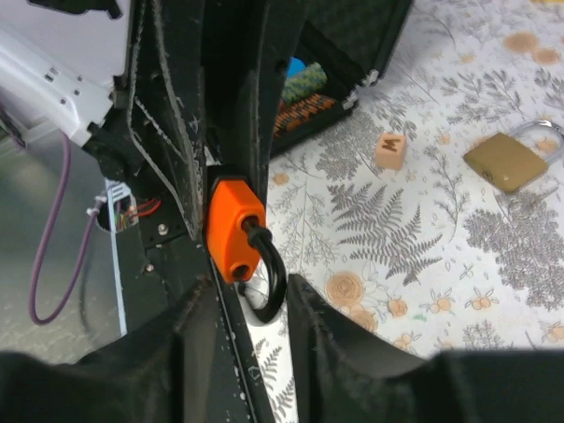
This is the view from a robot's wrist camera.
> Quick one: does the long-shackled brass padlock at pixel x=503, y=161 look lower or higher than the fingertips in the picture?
higher
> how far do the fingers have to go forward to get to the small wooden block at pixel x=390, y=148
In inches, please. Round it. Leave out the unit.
11
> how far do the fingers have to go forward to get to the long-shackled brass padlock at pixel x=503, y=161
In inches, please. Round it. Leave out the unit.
10
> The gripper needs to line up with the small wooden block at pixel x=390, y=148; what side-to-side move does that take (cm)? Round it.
right by 16
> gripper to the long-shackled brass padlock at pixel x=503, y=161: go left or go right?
right
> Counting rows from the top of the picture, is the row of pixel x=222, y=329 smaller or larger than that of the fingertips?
larger
